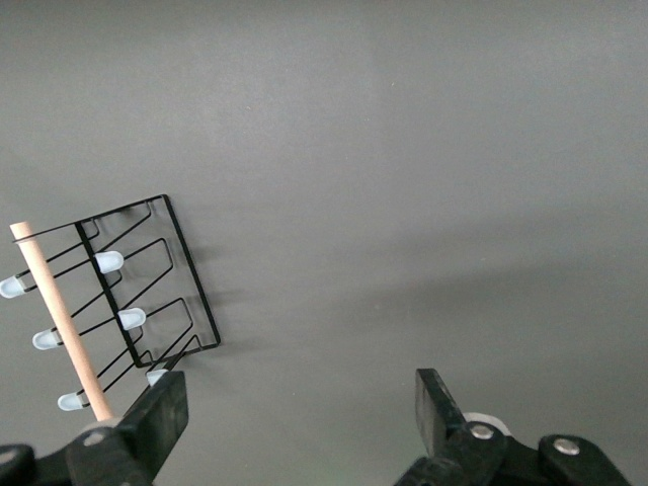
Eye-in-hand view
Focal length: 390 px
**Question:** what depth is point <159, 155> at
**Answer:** Estimated at 0.503 m.

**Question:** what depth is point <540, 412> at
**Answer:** Estimated at 0.575 m.

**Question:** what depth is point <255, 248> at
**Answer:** Estimated at 0.529 m.

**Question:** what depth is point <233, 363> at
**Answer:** Estimated at 0.569 m.

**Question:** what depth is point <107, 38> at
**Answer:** Estimated at 0.473 m.

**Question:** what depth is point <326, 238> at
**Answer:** Estimated at 0.523 m.

